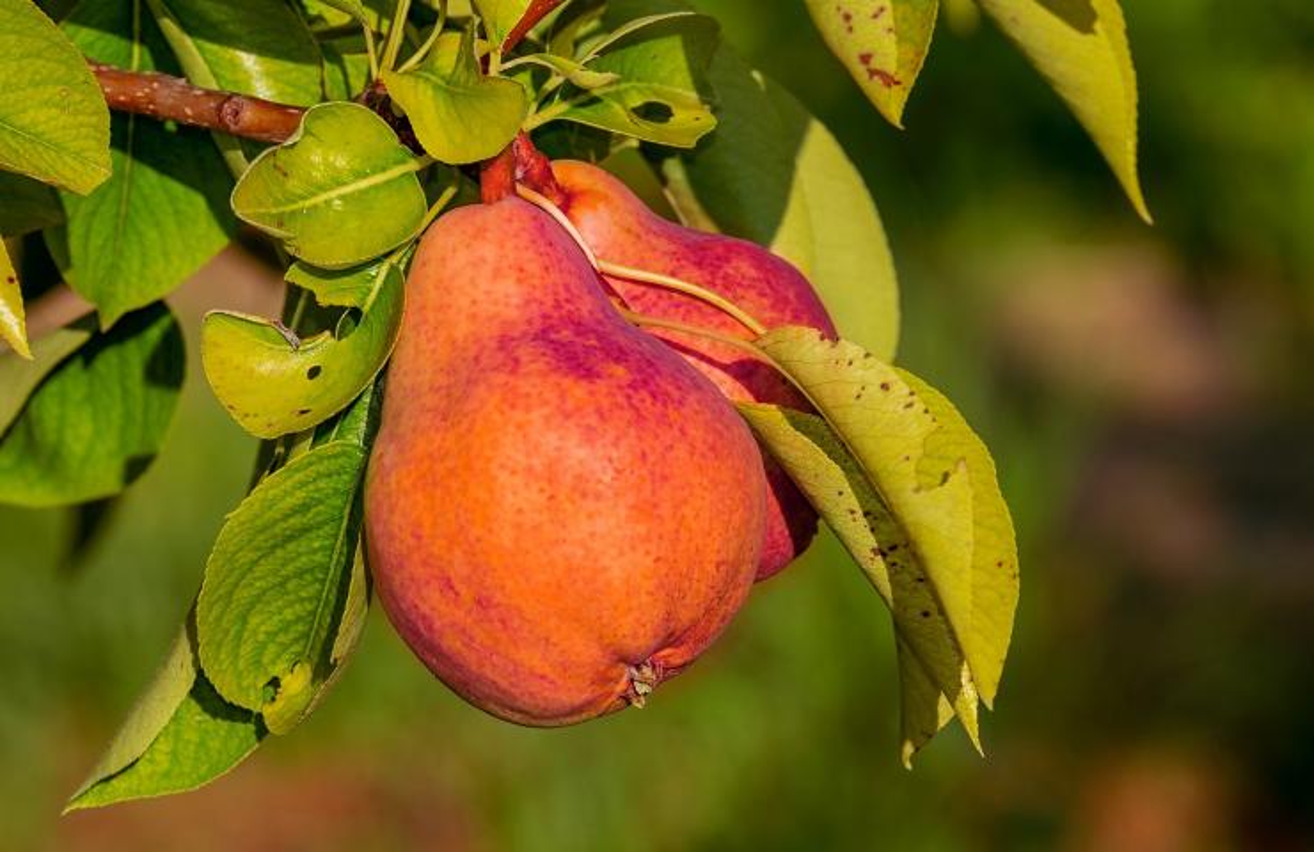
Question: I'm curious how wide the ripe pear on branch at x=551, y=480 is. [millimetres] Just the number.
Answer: 66

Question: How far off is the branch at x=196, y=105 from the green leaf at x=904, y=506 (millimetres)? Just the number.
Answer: 150

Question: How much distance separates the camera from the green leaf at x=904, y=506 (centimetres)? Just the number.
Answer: 53.7

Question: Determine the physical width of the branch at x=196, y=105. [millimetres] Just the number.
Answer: 7

